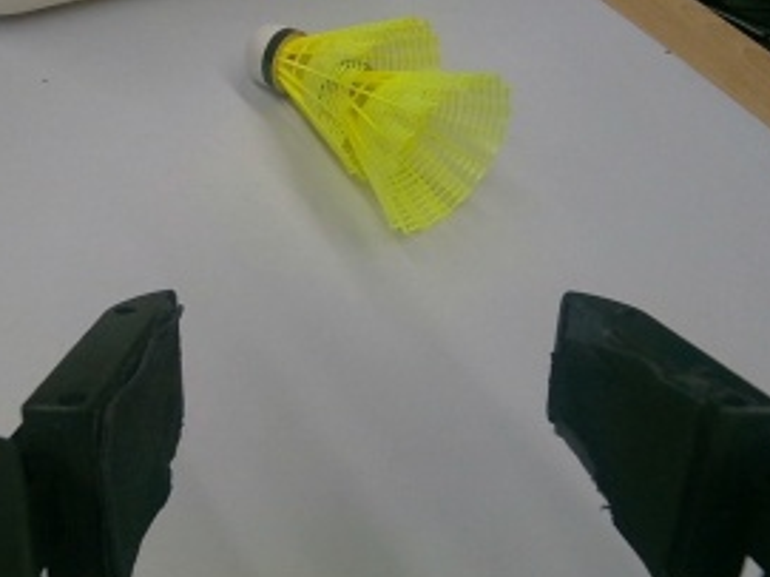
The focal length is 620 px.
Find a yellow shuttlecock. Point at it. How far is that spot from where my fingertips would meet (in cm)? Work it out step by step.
Where the fingertips would meet: pixel (363, 328), depth ≈ 11.2 cm
Yellow shuttlecock: pixel (410, 120), depth ≈ 23.2 cm
Forward = object depth - fingertip depth = 23.2 - 11.2 = 12.0 cm
Right of the fingertips ≈ 2.7 cm
Down from the fingertips ≈ -7.1 cm
Distance = sqrt(forward^2 + right^2 + down^2) = sqrt(12.0^2 + 2.7^2 + (-7.1)^2) = 14.2 cm
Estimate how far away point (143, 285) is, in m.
0.221
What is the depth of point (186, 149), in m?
0.256
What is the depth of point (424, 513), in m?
0.192
